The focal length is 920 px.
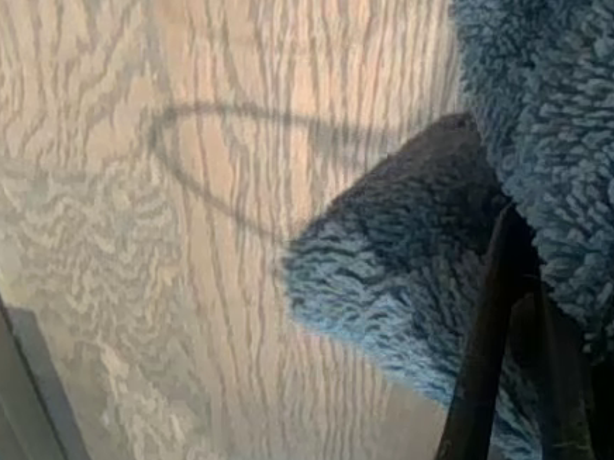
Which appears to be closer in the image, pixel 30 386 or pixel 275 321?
pixel 275 321

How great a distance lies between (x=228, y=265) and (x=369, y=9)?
7.97 inches

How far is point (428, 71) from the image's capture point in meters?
0.384

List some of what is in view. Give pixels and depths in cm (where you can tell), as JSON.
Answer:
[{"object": "small thick grey cloth", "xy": [613, 58]}, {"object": "warm brown wood-grain plank floor", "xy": [162, 27], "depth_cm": 40.5}]

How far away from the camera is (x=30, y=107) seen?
18.26 inches

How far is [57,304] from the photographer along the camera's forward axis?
1.966 feet

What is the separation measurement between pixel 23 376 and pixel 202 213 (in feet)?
0.772

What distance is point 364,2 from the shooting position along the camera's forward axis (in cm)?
36.7

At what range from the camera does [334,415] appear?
63.2 cm

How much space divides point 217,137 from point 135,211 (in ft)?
0.272

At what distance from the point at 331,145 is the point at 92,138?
0.118 m

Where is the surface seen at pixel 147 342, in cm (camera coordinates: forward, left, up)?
(60.9, 9.6, -7.2)

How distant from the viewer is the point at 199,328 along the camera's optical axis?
22.99 inches

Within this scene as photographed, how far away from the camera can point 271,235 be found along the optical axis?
0.498m

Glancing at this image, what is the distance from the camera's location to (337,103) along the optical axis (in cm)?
41.2

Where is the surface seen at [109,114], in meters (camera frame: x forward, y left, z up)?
(0.454, 0.087, 0.053)
